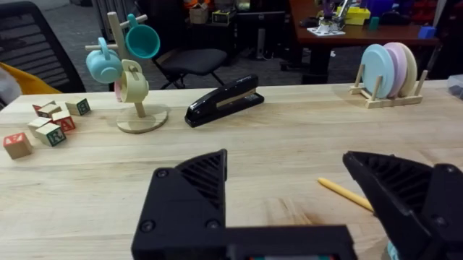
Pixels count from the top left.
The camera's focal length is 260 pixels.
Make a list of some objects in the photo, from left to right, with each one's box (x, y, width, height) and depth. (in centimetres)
black office chair: [0, 1, 85, 91]; 110.9 cm
wooden letter block: [3, 132, 29, 27]; 45.2 cm
wooden letter block: [27, 117, 24, 21]; 49.6 cm
wooden letter block: [32, 100, 24, 16]; 57.5 cm
wooden letter block: [36, 123, 30, 24]; 47.7 cm
wooden letter block: [37, 104, 24, 14]; 54.5 cm
wooden letter block: [52, 111, 23, 21]; 51.3 cm
wooden letter block: [65, 98, 25, 18]; 56.3 cm
wooden mug rack: [85, 12, 83, 122]; 53.9 cm
light blue mug: [86, 38, 37, 46]; 43.4 cm
cream mug: [121, 59, 28, 44]; 44.9 cm
teal mug: [125, 14, 35, 44]; 45.0 cm
black office chair: [135, 0, 92, 90]; 191.2 cm
black stapler: [184, 74, 80, 54]; 56.4 cm
yellow pencil: [318, 178, 55, 34]; 36.0 cm
wooden mug rack: [349, 64, 79, 44]; 57.1 cm
light blue plate: [361, 44, 34, 54]; 54.3 cm
pink plate: [384, 43, 23, 54]; 53.0 cm

